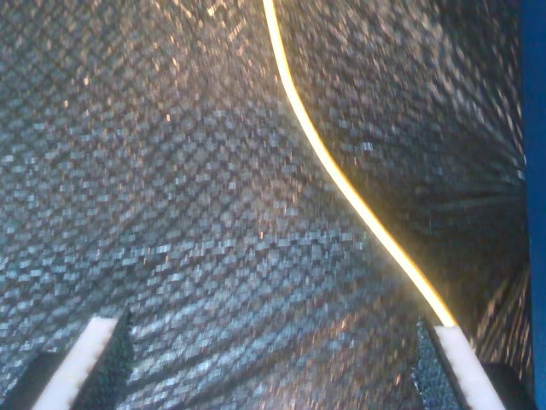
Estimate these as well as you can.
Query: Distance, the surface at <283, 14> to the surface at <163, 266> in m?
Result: 0.166 metres
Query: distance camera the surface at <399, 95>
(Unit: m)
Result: 0.323 metres
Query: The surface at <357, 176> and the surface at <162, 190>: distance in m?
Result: 0.117 metres
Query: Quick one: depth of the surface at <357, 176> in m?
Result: 0.319 metres
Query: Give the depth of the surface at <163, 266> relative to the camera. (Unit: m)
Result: 0.302 metres
